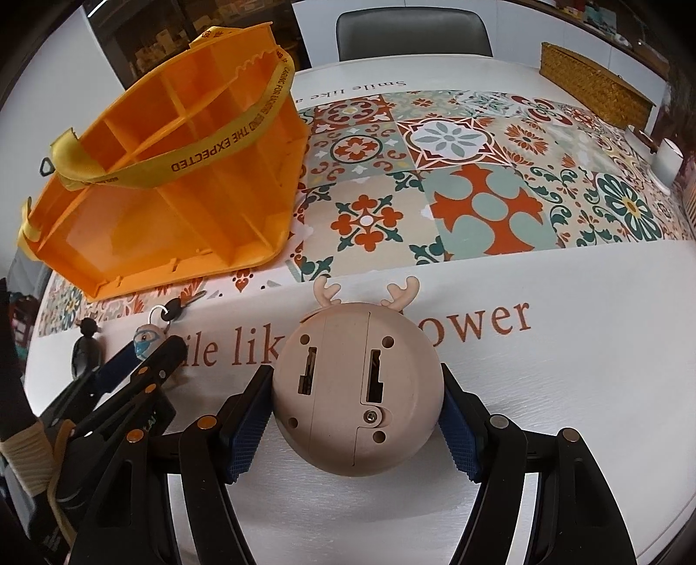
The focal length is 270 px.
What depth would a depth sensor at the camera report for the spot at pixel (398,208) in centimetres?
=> 18.3 centimeters.
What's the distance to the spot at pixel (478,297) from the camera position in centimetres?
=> 14.3 centimeters.
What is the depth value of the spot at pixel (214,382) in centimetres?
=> 15.0 centimeters.
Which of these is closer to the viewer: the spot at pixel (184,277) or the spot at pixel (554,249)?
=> The spot at pixel (554,249).
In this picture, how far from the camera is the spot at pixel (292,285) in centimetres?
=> 17.0 centimeters.
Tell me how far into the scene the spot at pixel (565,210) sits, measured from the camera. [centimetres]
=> 15.8 centimeters.
